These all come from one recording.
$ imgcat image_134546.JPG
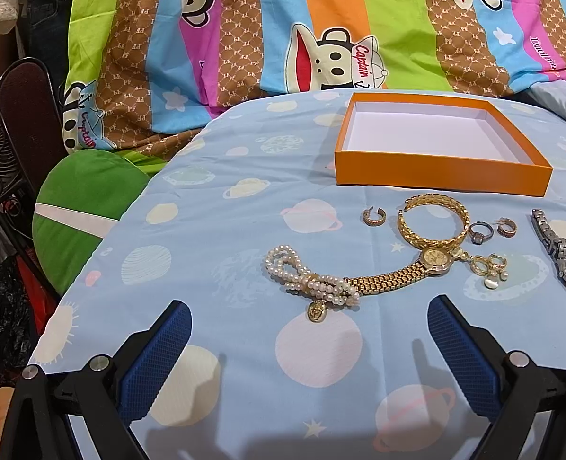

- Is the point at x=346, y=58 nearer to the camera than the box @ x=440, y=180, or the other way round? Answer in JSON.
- {"result": "box @ x=440, y=180"}
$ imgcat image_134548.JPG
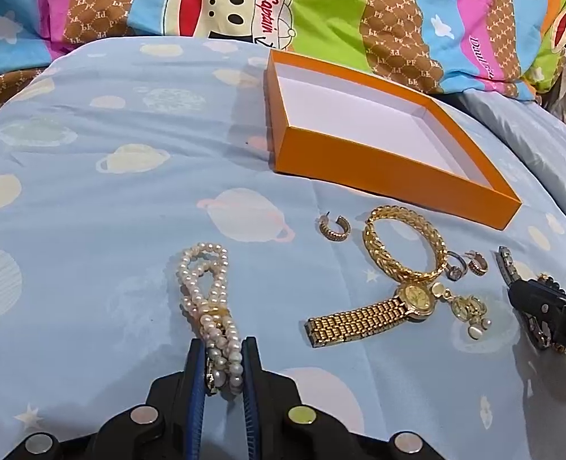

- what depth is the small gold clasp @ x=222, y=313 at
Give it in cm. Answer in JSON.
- {"result_cm": 13.2}
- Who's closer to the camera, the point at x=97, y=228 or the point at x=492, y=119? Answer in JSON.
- {"result": "point at x=97, y=228"}
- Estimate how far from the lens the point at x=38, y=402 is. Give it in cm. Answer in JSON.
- {"result_cm": 8.7}
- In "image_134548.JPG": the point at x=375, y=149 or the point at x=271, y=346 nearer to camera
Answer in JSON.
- {"result": "point at x=271, y=346"}
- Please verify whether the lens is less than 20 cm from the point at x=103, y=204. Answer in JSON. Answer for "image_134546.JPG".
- {"result": false}
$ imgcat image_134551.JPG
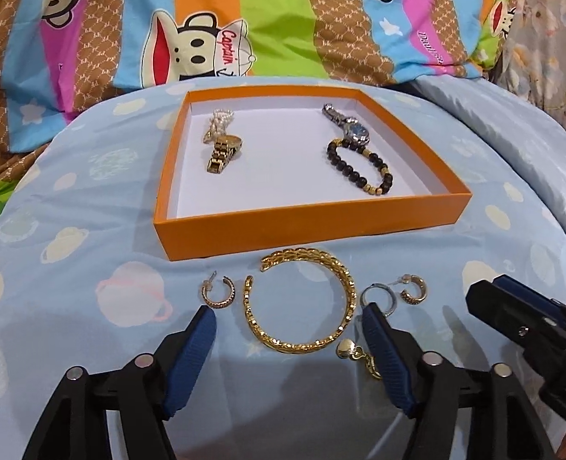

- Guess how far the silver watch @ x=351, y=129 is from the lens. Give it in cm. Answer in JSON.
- {"result_cm": 24.2}
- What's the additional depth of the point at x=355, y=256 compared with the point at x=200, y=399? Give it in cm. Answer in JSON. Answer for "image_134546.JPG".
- {"result_cm": 5.8}
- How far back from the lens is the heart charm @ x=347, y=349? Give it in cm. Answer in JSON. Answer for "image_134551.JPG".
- {"result_cm": 11.4}
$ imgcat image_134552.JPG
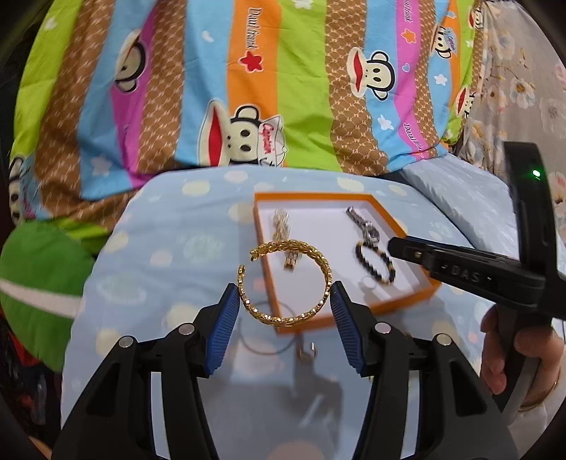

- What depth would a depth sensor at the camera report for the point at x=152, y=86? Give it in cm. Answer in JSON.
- {"result_cm": 40.0}
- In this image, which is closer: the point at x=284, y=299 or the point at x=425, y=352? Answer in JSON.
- {"result": "point at x=425, y=352"}
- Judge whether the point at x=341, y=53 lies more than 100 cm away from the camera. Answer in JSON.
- {"result": false}
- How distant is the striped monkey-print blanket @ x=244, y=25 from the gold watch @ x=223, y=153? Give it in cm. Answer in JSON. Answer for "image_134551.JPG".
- {"result_cm": 38.1}
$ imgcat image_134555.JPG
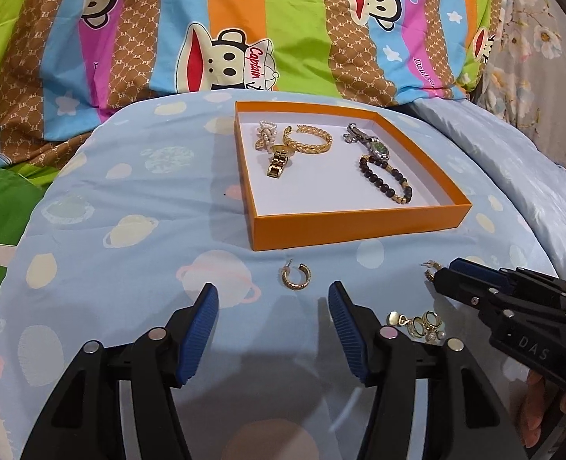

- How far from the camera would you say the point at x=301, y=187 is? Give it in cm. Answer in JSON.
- {"result_cm": 20.8}
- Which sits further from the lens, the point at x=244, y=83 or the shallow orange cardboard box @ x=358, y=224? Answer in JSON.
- {"result": "point at x=244, y=83"}
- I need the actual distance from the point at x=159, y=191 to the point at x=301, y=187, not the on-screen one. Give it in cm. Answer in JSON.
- {"result_cm": 12.3}
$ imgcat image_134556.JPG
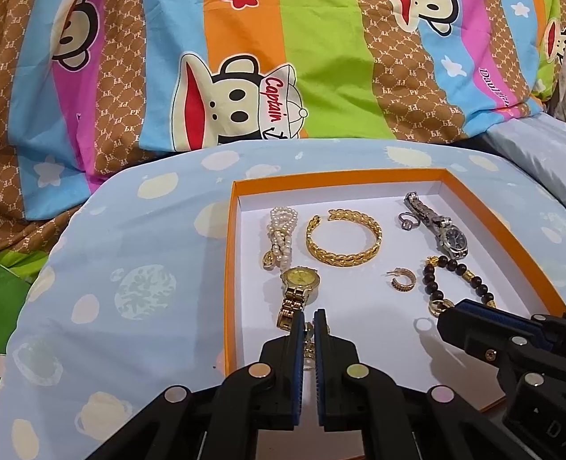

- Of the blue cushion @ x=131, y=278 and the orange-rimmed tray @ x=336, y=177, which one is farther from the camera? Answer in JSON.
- {"result": "orange-rimmed tray"}
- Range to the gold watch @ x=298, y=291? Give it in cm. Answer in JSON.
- {"result_cm": 15.5}
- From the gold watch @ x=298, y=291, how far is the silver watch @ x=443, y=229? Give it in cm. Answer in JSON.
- {"result_cm": 13.1}
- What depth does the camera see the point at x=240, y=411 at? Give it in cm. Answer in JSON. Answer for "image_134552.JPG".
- {"result_cm": 12.8}
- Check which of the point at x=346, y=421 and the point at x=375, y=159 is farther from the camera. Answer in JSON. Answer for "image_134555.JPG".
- {"result": "point at x=375, y=159"}
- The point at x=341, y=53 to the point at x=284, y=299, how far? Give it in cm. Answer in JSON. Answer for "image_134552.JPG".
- {"result_cm": 68.4}
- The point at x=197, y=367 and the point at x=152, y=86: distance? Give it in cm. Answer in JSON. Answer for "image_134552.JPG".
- {"result_cm": 62.7}
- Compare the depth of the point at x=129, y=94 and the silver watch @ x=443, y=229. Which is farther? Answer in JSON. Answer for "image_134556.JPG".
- {"result": "point at x=129, y=94"}
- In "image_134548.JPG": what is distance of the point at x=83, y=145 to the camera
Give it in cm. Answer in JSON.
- {"result_cm": 19.4}
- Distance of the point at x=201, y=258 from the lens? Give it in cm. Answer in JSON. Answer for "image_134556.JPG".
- {"result_cm": 19.9}
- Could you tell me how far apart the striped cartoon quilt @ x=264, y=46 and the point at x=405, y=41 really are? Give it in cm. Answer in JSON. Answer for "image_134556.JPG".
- {"result_cm": 27.6}
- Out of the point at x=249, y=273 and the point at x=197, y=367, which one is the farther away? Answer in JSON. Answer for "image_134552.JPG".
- {"result": "point at x=249, y=273"}
